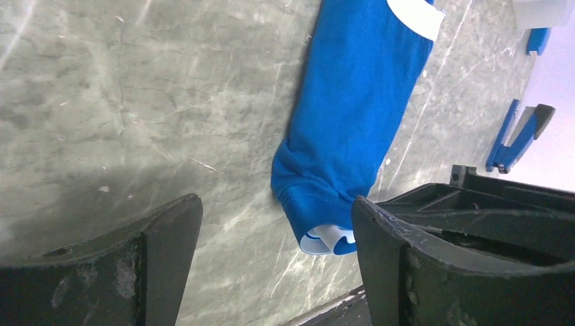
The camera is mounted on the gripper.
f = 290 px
the blue cloth seen at (368, 52) left or right of hand = right
measured depth of the blue cloth seen at (368, 52) = 19.3 cm
